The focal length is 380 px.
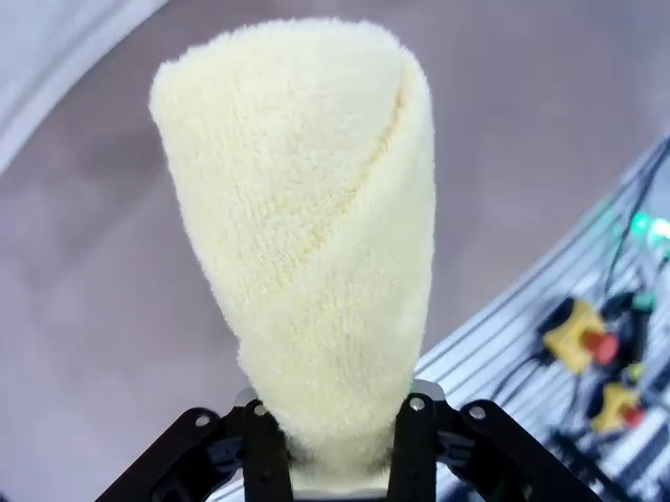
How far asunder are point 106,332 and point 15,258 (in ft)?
0.321

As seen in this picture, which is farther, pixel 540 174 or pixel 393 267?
pixel 540 174

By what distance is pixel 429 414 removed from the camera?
98 millimetres

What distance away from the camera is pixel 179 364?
0.257m

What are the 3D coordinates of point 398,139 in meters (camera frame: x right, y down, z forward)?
(0.012, -0.023, 0.071)

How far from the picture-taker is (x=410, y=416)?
0.097m

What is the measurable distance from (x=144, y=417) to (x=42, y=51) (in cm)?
27.2

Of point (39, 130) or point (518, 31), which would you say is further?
point (518, 31)

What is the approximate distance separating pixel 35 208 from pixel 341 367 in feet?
0.862

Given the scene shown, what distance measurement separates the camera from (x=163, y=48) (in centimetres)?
20.7

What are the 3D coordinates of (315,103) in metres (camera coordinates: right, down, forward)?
(-0.003, -0.028, 0.064)

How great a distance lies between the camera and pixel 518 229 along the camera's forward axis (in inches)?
10.69

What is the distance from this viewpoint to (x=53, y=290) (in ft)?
0.755

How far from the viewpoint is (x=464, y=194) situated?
0.849 ft

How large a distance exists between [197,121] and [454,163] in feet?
0.723

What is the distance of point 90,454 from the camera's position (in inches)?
10.41

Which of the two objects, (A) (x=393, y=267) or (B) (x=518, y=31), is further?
(B) (x=518, y=31)
